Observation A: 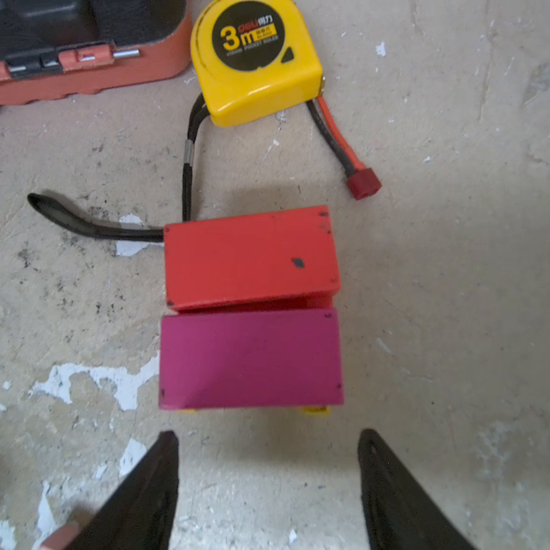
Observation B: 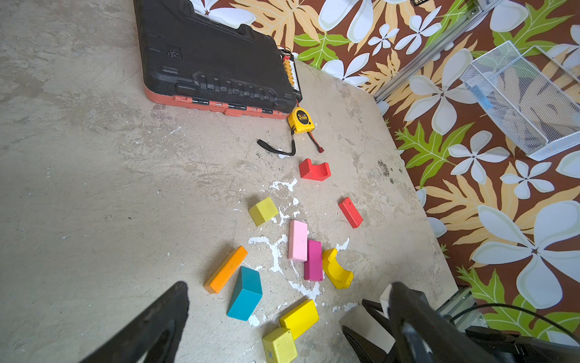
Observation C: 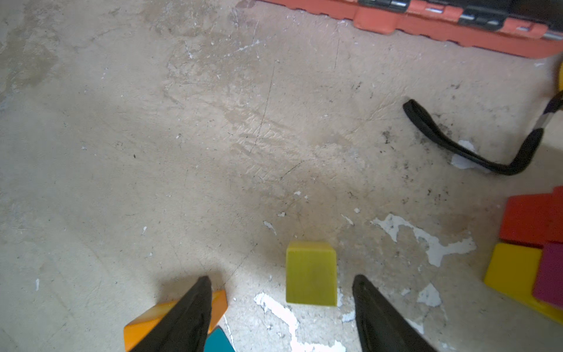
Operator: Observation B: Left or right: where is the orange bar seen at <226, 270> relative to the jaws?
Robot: Left
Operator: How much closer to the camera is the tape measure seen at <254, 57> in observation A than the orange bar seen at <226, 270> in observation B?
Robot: 11 centimetres
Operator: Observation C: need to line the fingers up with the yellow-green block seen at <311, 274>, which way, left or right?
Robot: Right
